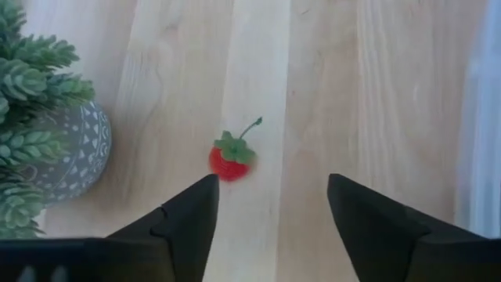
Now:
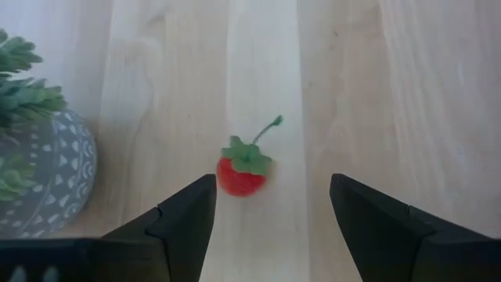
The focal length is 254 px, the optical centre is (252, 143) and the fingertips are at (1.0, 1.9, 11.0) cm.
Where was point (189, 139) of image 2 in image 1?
[188, 130]
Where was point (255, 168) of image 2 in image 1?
[240, 158]
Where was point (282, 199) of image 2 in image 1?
[260, 186]
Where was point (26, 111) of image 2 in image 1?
[66, 98]
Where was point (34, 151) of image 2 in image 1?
[66, 129]
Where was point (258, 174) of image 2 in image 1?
[243, 163]
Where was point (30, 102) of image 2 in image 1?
[70, 91]
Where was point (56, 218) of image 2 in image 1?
[76, 186]
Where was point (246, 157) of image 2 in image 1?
[233, 149]
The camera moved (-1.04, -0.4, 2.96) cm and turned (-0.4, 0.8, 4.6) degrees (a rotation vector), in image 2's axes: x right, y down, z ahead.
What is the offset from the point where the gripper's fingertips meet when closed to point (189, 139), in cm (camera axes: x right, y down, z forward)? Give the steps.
In image 1: (188, 130)
Lens distortion: small
Without the rotation = (188, 130) rotated by (0.4, -0.8, -4.6) degrees = (183, 134)
Shift in x = 183 - 189 = -6 px, too small to triangulate
Estimated depth ≈ 15.7 cm
Right of the camera = (x - centre x) · depth / focal length = (189 - 252) · 15.7 / 254 = -3.9 cm
Down from the camera = (y - centre y) · depth / focal length = (139 - 143) · 15.7 / 254 = -0.2 cm
Offset = (right, down, depth) - fingertips = (-3.9, -0.2, 15.7) - (1.0, 1.9, 11.0) = (-4.9, -2.1, 4.7) cm
Would closing now pinch that exact spot? no
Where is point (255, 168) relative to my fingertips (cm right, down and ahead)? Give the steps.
In image 1: (240, 158)
Lens distortion: small
Without the rotation = (240, 158) rotated by (0.4, -0.8, -4.6) degrees = (238, 157)
Shift in x = 238 - 255 = -17 px
Pixels from centre = 238 - 252 = -14 px
Depth = (focal length · move right - pixels from centre · move ahead) / shift = (254 · (-1.04) - (-14) · 2.96) / (-17) = (-264.16 - (-41.44)) / (-17) = -222.72 / (-17) = 13.1 cm
Right of the camera = (x - centre x) · depth / focal length = (255 - 252) · 13.1 / 254 = 0.2 cm
Down from the camera = (y - centre y) · depth / focal length = (168 - 143) · 13.1 / 254 = 1.3 cm
Offset = (right, down, depth) - fingertips = (0.2, 1.3, 13.1) - (1.0, 1.9, 11.0) = (-0.8, -0.6, 2.1) cm
Would closing now pinch that exact spot? no
